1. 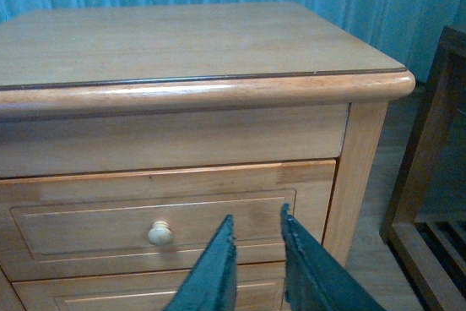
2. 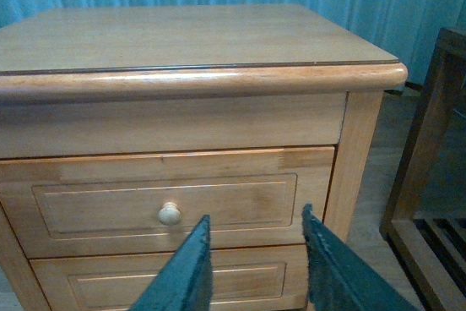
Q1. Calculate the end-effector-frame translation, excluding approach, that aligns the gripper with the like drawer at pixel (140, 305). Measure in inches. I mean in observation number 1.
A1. It needs 4.6 in to the left and 12.9 in down.

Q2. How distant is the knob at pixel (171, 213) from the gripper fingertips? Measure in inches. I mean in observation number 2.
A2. About 11.4 in straight-line.

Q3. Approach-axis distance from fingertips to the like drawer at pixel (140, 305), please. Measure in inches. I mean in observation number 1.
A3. It's 7.8 in.

